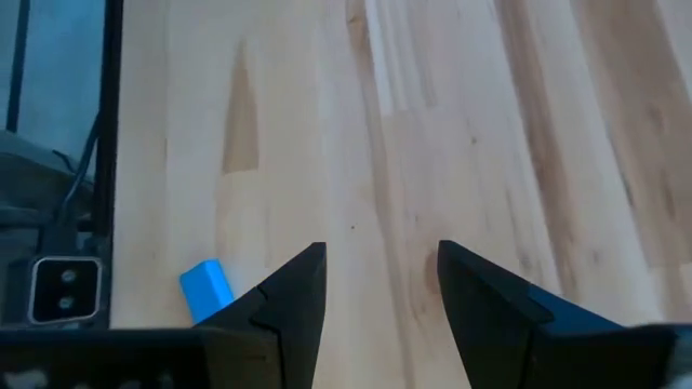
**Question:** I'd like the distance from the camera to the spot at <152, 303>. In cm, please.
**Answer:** 26.1 cm.

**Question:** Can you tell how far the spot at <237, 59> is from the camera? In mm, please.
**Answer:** 285 mm.

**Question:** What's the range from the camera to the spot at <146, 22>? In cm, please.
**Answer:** 32.0 cm.

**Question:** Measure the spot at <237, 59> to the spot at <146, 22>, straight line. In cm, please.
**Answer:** 11.4 cm.

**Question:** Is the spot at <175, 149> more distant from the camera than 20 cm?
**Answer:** Yep.

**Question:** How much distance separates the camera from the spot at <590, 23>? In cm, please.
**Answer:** 22.1 cm.

